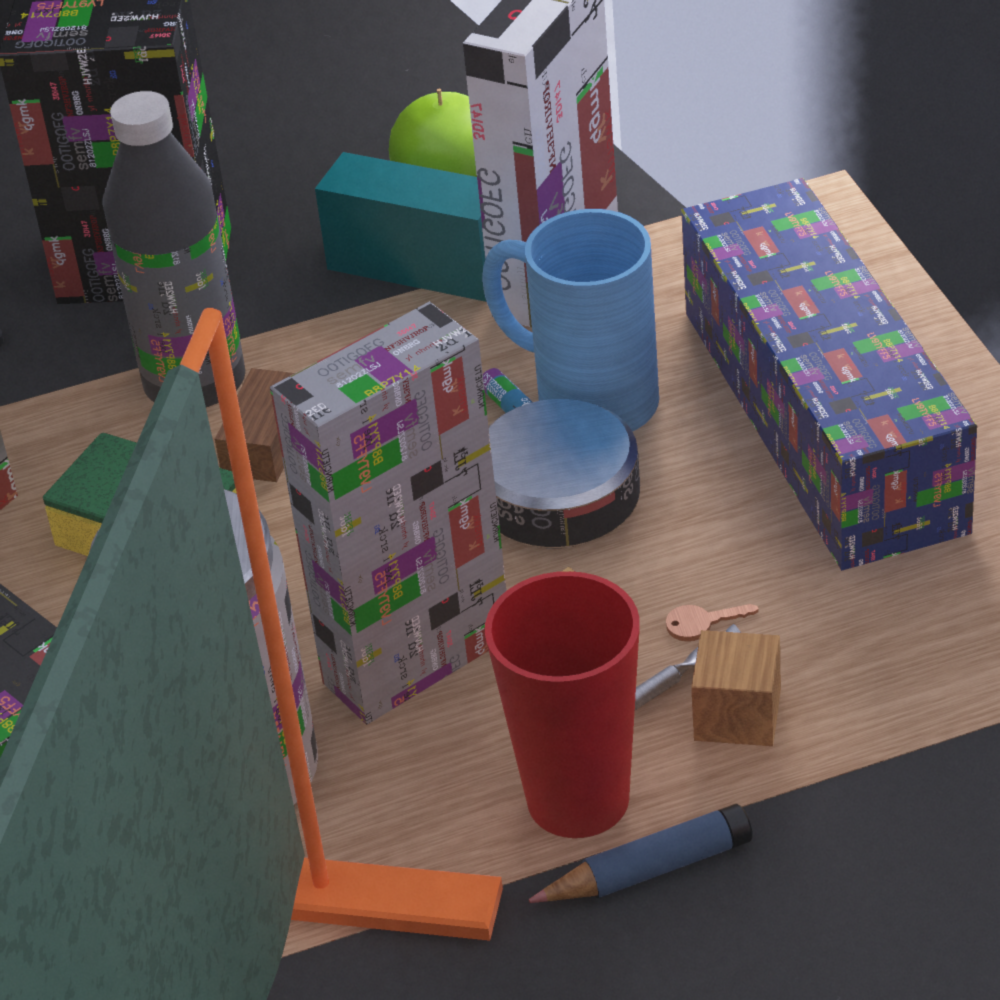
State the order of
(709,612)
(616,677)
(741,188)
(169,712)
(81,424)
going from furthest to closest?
1. (741,188)
2. (81,424)
3. (709,612)
4. (616,677)
5. (169,712)

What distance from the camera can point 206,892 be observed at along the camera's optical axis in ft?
3.402

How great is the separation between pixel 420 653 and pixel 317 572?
2.92 inches

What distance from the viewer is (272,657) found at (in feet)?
3.740

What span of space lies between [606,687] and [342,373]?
0.183m

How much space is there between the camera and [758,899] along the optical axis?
4.038 ft

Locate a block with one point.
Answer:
[403,225]

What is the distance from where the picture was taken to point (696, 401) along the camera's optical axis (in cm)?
148.5

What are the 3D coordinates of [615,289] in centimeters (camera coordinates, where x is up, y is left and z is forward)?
(10.7, -5.9, 140.4)

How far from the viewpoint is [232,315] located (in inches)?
59.06

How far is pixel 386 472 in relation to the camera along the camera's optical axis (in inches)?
48.92

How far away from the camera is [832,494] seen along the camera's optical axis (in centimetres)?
135.9

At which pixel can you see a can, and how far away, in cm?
(563, 472), 139.9 cm

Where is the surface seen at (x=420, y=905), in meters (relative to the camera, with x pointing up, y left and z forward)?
(-0.181, 0.035, 1.228)

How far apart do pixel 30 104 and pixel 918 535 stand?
53.4cm

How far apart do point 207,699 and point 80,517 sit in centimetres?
41.1

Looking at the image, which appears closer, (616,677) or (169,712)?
(169,712)

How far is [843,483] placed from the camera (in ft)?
4.394

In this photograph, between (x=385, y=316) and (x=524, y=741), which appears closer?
(x=524, y=741)
